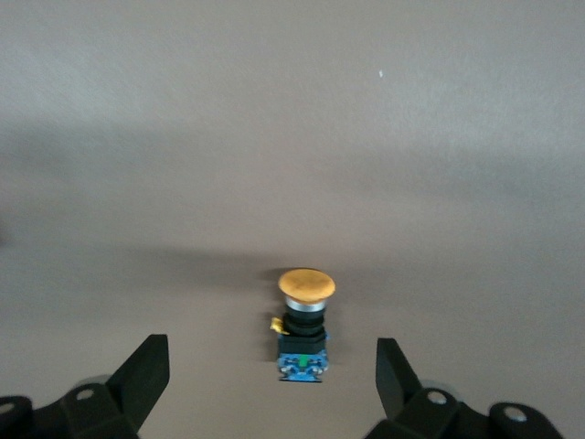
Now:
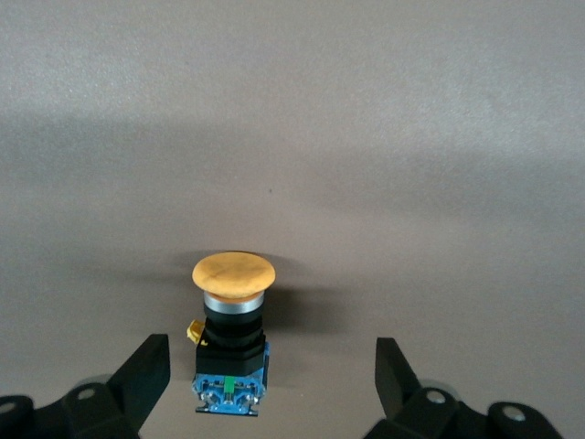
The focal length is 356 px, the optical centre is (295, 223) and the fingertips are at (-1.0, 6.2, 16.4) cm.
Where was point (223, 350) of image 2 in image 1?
[300, 336]
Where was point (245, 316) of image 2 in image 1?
[314, 314]
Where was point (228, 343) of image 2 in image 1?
[303, 332]
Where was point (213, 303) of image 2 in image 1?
[293, 304]
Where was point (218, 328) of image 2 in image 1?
[296, 321]
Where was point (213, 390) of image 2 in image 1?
[291, 365]
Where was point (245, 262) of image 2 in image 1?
[313, 277]
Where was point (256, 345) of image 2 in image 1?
[320, 333]
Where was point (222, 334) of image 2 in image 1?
[299, 325]
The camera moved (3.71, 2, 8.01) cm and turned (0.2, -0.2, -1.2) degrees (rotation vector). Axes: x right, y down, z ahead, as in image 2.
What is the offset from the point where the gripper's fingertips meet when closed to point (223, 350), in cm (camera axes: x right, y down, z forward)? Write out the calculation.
Same point in image 1: (300, 336)
Lens distortion: small
Without the rotation = (300, 336) rotated by (-0.2, 0.2, 1.2) degrees = (299, 337)
Shift in x = 299 - 223 = 76 px
Pixels from centre = 299 - 295 = 4 px
Depth = (focal length · move right - pixels from centre · move ahead) / shift = (356 · 3.71 - 4 · 8.01) / 76 = (1320.76 - 32.04) / 76 = 1288.72 / 76 = 17.0 cm
Right of the camera = (x - centre x) · depth / focal length = (223 - 295) · 17.0 / 356 = -3.4 cm
Down from the camera = (y - centre y) · depth / focal length = (350 - 223) · 17.0 / 356 = 6.1 cm
From the fingertips = (right, down, depth) - fingertips = (-3.4, 6.1, 17.0) - (-1.0, 6.2, 16.4) = (-2.4, -0.1, 0.6) cm
Would the fingertips close on that exact spot? maybe
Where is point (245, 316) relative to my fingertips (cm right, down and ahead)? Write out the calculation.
Same point in image 1: (314, 314)
Lens distortion: small
Without the rotation = (314, 314) rotated by (-0.2, 0.2, 1.2) degrees = (313, 316)
Shift in x = 313 - 245 = 68 px
Pixels from centre = 313 - 295 = 18 px
Depth = (focal length · move right - pixels from centre · move ahead) / shift = (356 · 3.71 - 18 · 8.01) / 68 = (1320.76 - 144.18) / 68 = 1176.58 / 68 = 17.3 cm
Right of the camera = (x - centre x) · depth / focal length = (245 - 295) · 17.3 / 356 = -2.4 cm
Down from the camera = (y - centre y) · depth / focal length = (316 - 223) · 17.3 / 356 = 4.5 cm
From the fingertips = (right, down, depth) - fingertips = (-2.4, 4.5, 17.3) - (-1.0, 6.2, 16.4) = (-1.4, -1.7, 0.9) cm
Would the fingertips close on that exact spot? maybe
